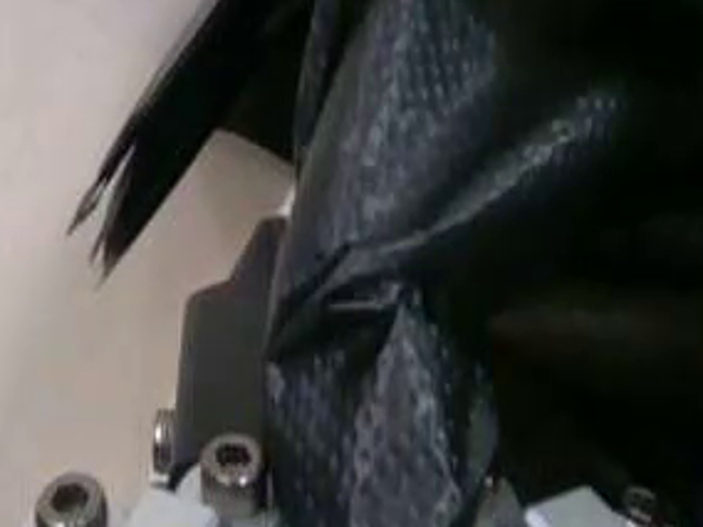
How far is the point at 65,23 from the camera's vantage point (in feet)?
0.893

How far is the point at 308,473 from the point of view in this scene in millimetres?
94

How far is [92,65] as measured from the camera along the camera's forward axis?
282mm

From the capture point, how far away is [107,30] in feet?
0.907

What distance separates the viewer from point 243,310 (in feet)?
0.390

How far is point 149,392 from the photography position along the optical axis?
1.232 ft

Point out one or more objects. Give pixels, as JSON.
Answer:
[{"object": "bag", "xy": [605, 117]}]

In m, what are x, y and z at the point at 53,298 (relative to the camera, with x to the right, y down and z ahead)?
(-0.131, 0.011, 0.336)

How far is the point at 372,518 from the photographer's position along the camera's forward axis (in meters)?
0.090

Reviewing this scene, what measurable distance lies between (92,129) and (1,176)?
1.60 inches

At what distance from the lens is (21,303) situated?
0.333 metres

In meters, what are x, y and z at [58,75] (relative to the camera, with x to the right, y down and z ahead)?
(-0.108, -0.052, 0.282)
